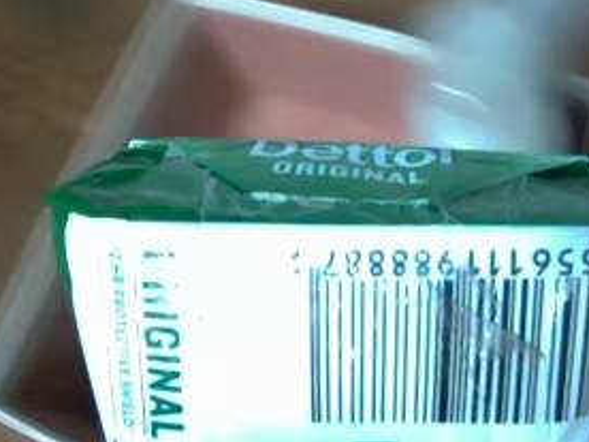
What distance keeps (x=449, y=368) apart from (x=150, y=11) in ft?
1.31

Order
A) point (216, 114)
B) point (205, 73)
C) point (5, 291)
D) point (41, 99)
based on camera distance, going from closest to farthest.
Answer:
point (205, 73) < point (216, 114) < point (5, 291) < point (41, 99)

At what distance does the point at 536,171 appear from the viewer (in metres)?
0.07

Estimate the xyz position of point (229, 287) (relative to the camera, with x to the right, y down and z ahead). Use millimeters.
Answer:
(-5, 6, 61)

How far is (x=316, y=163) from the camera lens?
0.233 ft

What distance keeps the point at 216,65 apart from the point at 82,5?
0.16 m

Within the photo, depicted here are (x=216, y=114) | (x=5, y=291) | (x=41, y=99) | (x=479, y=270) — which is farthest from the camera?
(x=41, y=99)

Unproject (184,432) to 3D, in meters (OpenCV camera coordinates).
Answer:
(-0.010, 0.020, 0.066)

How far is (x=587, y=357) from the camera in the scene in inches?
2.34

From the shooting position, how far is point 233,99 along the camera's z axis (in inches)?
13.77

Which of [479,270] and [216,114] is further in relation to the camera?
[216,114]

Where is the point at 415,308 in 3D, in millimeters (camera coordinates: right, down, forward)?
(11, 8, 59)

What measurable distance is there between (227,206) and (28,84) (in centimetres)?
40.3

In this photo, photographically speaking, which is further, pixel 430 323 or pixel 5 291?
pixel 5 291

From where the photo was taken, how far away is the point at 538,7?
360mm

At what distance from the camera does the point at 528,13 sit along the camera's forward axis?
360mm

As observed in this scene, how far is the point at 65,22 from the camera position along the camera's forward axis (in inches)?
17.19

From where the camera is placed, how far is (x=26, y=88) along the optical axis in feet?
1.40

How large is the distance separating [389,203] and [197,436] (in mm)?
29

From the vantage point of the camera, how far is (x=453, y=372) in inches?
2.40

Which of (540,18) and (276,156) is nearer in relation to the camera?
(276,156)
